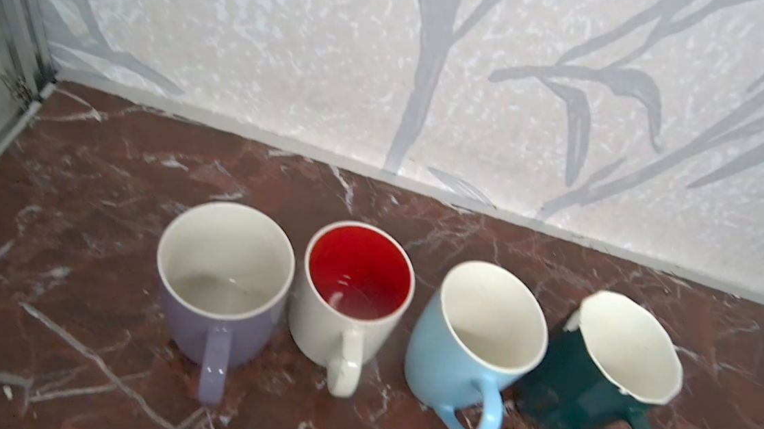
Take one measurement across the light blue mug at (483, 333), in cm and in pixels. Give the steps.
Physical size: about 11.6 cm
Edges: (437, 412), (516, 277)
Size in pixels = sqrt((516 - 437)^2 + (412 - 277)^2) = 156 px
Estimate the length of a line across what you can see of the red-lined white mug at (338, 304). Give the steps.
Physical size: about 10.9 cm
Edges: (306, 356), (385, 232)
Size in pixels = sqrt((385 - 306)^2 + (356 - 232)^2) = 147 px
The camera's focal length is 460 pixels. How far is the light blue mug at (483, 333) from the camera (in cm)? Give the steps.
Depth = focal length * physical size / size in pixels = 460 * 11.6 / 156 = 34.2 cm
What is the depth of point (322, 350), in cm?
35.3
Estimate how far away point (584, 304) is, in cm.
34.1
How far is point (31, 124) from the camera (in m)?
0.42
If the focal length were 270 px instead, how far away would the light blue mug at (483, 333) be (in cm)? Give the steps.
Depth = focal length * physical size / size in pixels = 270 * 11.6 / 156 = 20.1 cm
